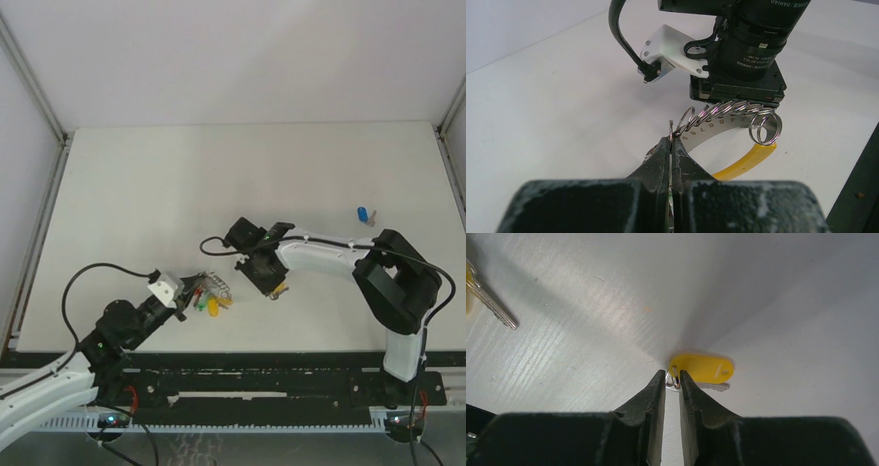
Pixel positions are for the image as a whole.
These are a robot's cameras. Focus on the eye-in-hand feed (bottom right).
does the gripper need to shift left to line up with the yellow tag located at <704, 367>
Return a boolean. false
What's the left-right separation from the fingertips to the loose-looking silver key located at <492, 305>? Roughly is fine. left: 0.10 m
